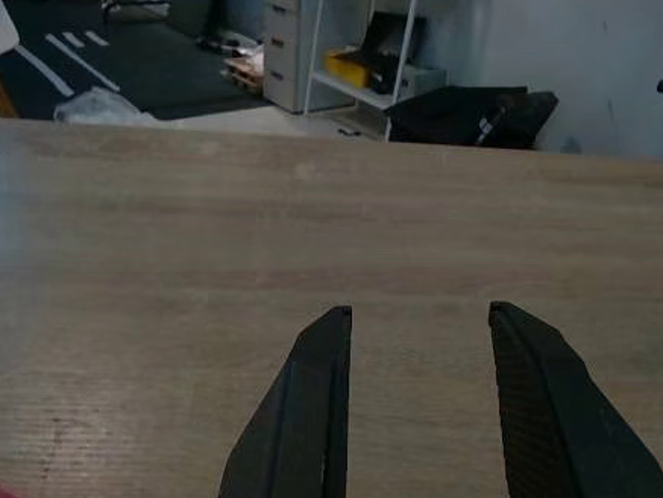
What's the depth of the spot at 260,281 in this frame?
35 centimetres.
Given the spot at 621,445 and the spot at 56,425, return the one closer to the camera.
The spot at 621,445.
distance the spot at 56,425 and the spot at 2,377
4 centimetres.
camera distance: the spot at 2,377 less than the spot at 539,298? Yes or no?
Yes.
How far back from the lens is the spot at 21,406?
26 centimetres.
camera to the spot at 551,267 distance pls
39 centimetres.
